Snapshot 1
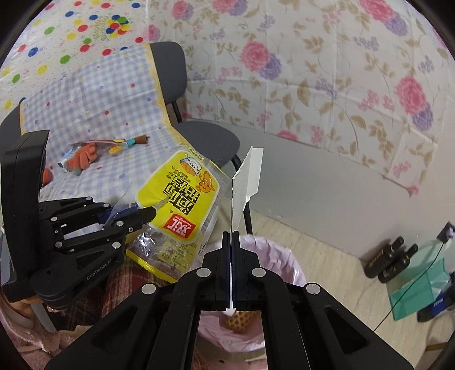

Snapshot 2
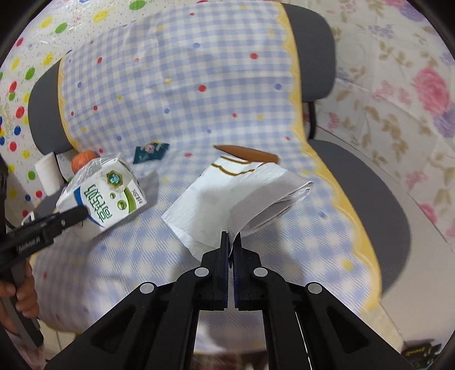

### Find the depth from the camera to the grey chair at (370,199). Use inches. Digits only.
8.1

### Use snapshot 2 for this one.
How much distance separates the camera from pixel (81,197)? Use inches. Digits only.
5.7

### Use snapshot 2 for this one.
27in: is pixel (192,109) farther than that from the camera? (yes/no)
No

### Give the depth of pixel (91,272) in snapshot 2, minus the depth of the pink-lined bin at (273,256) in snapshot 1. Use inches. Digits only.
-9.8

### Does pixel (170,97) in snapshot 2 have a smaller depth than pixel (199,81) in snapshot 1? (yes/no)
Yes

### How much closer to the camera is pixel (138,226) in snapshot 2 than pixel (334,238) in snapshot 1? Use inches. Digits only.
17.6

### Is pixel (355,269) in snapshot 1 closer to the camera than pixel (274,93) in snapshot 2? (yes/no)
No

